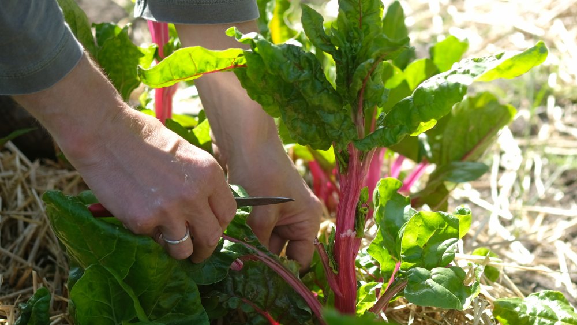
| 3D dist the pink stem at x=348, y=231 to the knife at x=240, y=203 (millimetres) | 111 |
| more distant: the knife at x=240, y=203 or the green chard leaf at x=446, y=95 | knife |
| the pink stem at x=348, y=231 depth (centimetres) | 89.9 |
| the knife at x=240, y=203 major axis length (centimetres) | 20.0 |
